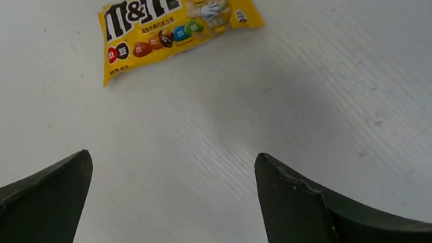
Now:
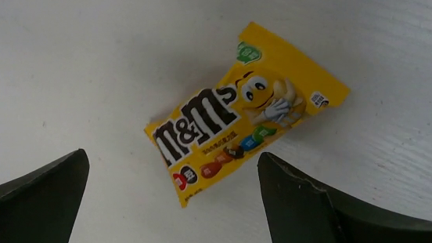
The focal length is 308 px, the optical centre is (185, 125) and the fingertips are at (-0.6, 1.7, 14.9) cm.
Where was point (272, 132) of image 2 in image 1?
[200, 29]
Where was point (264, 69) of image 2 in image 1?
out of view
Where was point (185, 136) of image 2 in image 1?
[133, 15]
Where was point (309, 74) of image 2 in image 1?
out of view
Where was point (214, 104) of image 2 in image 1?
out of view
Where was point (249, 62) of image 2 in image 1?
out of view
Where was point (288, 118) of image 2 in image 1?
[215, 21]
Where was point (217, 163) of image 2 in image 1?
[149, 46]
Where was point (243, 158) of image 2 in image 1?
[170, 48]
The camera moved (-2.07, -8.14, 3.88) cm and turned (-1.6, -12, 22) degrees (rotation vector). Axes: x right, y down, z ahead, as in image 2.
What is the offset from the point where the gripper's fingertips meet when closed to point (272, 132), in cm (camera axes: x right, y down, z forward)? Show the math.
Same point in image 1: (200, 29)
Lens distortion: small
With the camera's turn undone = (200, 29) rotated by (1.6, 12, -22) degrees = (225, 7)
Disparity in y = 7 - 132 = -125 px
Pixels from centre = 7 - 125 = -118 px
Depth = (focal length × move down - pixels from centre × move ahead) / disparity = (308 × (-8.14) - (-118) × 3.88) / (-125) = (-2507.12 - (-457.84)) / (-125) = -2049.28 / (-125) = 16.4 cm
Right of the camera = (x - centre x) × depth / focal length = (272 - 185) × 16.4 / 308 = 4.6 cm
Down from the camera = (y - centre y) × depth / focal length = (132 - 125) × 16.4 / 308 = 0.4 cm
From the fingertips = (right, down, depth) - fingertips = (4.6, 0.4, 16.4) - (-0.6, 1.7, 14.9) = (5.2, -1.3, 1.5) cm
Would closing now pinch that exact spot? no
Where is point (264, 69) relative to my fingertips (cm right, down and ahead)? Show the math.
Same point in image 1: out of view, so can't triangulate
Depth ≈ 15.3 cm
Right of the camera = (x - centre x) × depth / focal length = (264 - 185) × 15.3 / 308 = 3.9 cm
Down from the camera = (y - centre y) × depth / focal length = (69 - 125) × 15.3 / 308 = -2.8 cm
From the fingertips = (right, down, depth) - fingertips = (3.9, -2.8, 15.3) - (-0.6, 1.7, 14.9) = (4.5, -4.5, 0.4) cm
Would closing now pinch that exact spot? no
